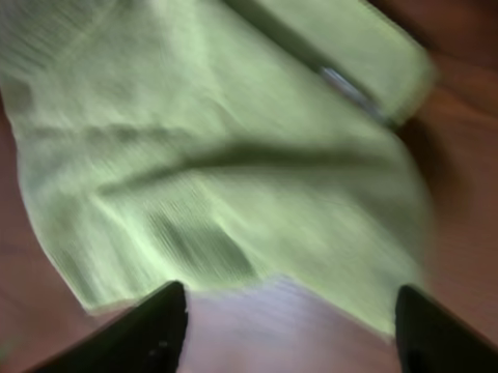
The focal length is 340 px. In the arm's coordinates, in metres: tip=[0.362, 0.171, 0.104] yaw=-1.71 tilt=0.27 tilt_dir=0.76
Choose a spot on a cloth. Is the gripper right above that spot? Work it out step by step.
Cloth: at (214, 179)
Going straight down, the gripper lands at: (320, 218)
Gap right in the picture ≈ -0.063 m
Gap up in the picture ≈ 0.011 m
Picture right, in the arm's axes = (cos(yaw), sin(yaw)) = (cos(-1.71), sin(-1.71)) = (-0.139, -0.990)
Picture up, in the arm's axes = (-sin(yaw), cos(yaw)) = (0.990, -0.139)
Move = gap right × picture right + gap up × picture up = -0.063 × (-0.139, -0.990) + 0.011 × (0.990, -0.139) = (0.020, 0.061) m
New position = tip + move = (0.362, 0.171) + (0.020, 0.061) = (0.382, 0.232) m
Distance to move = √(0.020² + 0.061²) = 0.064 m
Lined up (within 0.02 m)? 0.064 ≥ 0.02, so no
